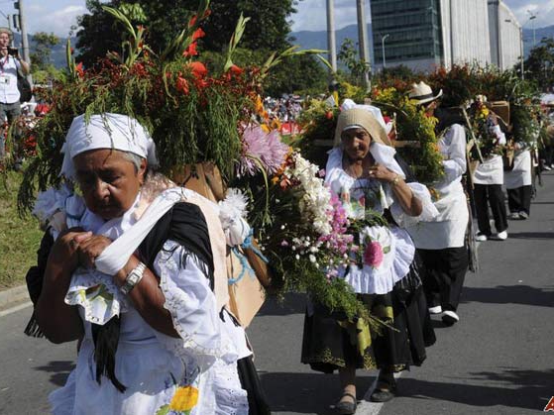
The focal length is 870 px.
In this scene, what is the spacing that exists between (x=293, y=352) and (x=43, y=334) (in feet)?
13.2

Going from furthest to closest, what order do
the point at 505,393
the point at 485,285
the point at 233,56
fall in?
1. the point at 485,285
2. the point at 505,393
3. the point at 233,56

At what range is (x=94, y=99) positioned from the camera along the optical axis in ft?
9.95

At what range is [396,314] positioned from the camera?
5.39 m

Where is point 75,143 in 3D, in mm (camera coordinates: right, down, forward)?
(-636, -204, 2749)

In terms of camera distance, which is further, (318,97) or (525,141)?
(525,141)

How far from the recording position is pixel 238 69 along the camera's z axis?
3212 millimetres

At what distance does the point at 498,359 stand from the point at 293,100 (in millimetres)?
2492

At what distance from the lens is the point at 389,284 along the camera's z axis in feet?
17.2

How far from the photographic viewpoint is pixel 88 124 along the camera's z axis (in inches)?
108

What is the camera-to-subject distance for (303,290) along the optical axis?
404 cm

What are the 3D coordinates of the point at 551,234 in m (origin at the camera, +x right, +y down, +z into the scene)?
(3.96, 0.39, 12.59)

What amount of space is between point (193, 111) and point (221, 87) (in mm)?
160

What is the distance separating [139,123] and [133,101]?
0.16 metres

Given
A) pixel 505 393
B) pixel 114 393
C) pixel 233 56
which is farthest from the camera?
pixel 505 393

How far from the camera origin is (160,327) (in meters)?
2.65

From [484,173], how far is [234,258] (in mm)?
9245

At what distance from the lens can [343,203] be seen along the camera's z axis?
5170 mm

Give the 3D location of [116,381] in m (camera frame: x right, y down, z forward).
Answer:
(-0.50, 0.54, 2.71)

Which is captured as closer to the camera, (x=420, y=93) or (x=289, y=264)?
(x=289, y=264)

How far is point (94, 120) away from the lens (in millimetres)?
2782

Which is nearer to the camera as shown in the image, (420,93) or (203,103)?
(203,103)

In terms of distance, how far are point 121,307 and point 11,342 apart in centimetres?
512
